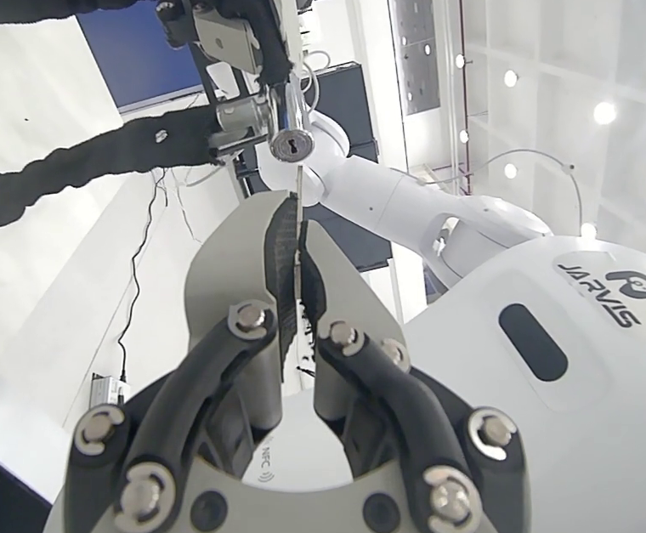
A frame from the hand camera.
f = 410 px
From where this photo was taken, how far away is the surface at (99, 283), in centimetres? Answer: Close to 156.1 centimetres.
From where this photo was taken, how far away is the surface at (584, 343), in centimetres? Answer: Close to 26.8 centimetres.
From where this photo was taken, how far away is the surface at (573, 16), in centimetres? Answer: Close to 402.0 centimetres.
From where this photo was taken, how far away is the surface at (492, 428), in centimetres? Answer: Close to 7.8 centimetres.
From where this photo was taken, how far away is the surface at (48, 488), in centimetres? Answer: Close to 63.9 centimetres.
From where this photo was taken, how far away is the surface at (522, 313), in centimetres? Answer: Close to 31.3 centimetres.
